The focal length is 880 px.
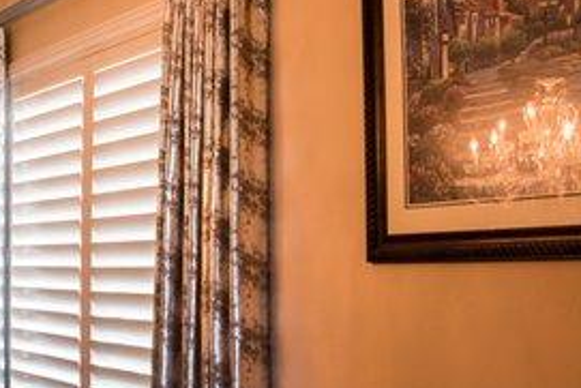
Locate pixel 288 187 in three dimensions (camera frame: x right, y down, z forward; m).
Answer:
(-0.01, -0.02, 2.57)

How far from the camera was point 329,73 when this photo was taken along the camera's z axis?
2.47 meters

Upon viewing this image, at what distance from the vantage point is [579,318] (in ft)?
6.15

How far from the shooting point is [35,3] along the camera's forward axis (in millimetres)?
3849

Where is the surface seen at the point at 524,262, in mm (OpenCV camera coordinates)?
(515, 154, 1978)

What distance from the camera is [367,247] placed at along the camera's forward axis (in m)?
2.30

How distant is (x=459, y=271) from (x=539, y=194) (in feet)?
0.93

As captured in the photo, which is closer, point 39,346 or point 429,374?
point 429,374

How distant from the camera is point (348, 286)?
2361 mm

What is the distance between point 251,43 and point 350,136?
1.53ft

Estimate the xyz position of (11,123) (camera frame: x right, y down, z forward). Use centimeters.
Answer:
(-130, -33, 404)

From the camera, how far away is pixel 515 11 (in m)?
2.01

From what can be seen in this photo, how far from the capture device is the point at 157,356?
2.68m

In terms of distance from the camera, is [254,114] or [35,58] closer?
[254,114]

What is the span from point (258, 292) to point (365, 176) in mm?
496

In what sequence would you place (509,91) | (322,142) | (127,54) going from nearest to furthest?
(509,91), (322,142), (127,54)

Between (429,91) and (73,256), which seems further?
(73,256)

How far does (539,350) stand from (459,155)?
1.58 ft

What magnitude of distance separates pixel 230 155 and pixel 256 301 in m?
0.43

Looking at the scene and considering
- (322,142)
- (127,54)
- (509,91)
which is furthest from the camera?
(127,54)

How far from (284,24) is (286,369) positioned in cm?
102

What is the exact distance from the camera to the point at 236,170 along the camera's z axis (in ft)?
8.33

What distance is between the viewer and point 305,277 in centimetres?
249
